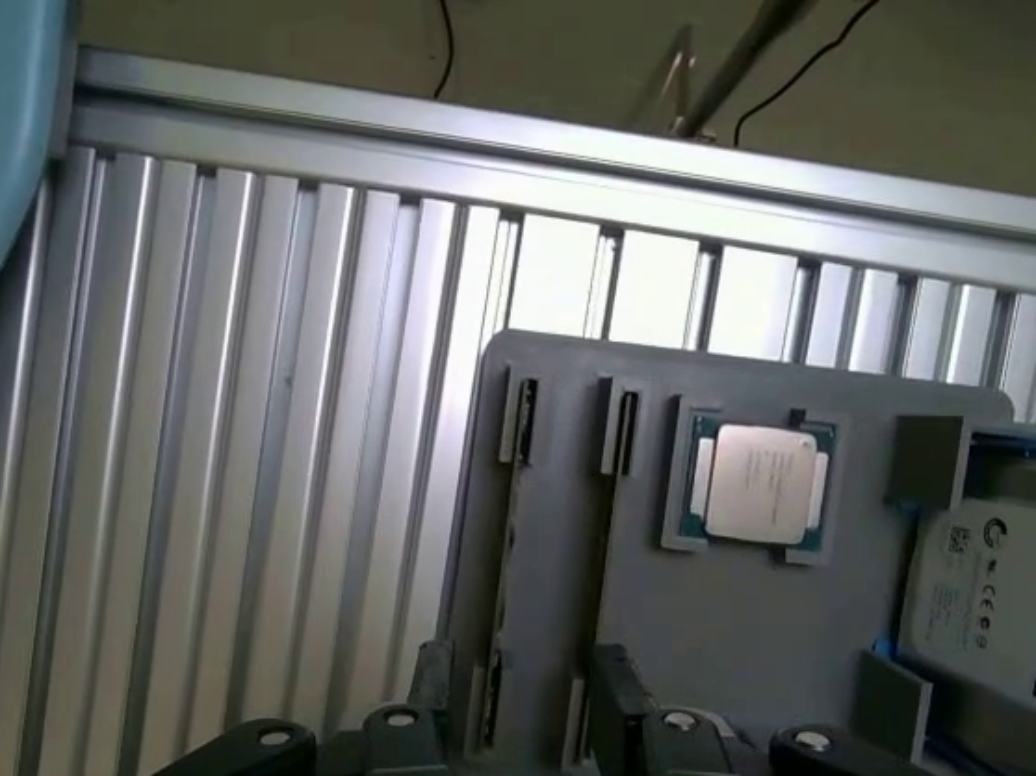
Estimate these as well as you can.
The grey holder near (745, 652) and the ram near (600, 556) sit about 7cm from each other.
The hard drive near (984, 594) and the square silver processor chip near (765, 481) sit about 8cm from each other.
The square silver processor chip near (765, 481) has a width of 4cm.
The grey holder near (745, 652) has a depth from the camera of 28cm.
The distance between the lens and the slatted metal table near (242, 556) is 29cm.
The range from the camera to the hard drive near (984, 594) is 24cm.
